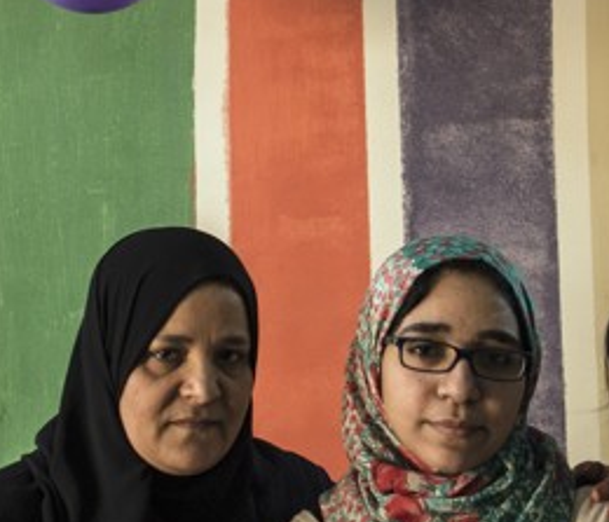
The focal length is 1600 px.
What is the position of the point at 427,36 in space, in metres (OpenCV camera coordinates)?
(0.21, -0.38, 2.75)

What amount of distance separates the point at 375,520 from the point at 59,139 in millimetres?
1203

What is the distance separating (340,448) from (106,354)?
89 centimetres

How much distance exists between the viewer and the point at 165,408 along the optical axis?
184 cm

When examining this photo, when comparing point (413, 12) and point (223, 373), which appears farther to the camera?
point (413, 12)

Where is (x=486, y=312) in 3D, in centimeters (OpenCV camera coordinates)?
(20, 6, 178)

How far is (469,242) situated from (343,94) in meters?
0.96

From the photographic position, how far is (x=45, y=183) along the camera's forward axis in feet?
9.06

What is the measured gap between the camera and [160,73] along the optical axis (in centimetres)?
277

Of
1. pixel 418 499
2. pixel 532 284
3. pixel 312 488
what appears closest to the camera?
pixel 418 499

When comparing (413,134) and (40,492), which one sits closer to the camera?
(40,492)

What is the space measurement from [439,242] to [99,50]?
1114 mm

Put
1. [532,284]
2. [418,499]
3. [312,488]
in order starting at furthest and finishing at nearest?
[532,284] > [312,488] > [418,499]

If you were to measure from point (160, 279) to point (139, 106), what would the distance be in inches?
36.8

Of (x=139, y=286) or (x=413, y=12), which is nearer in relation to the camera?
(x=139, y=286)

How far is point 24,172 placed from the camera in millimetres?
2759

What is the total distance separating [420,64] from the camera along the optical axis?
275 centimetres

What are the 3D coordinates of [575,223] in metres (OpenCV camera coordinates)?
(0.46, -0.07, 2.72)

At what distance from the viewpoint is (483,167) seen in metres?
2.73

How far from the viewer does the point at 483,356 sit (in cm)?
178

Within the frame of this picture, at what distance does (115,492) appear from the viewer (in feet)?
6.05

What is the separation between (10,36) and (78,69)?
0.12 meters

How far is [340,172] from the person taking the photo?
9.04ft
